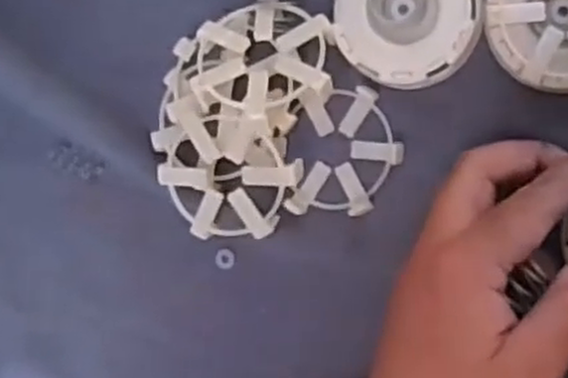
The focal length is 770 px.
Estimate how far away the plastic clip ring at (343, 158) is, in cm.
35.7
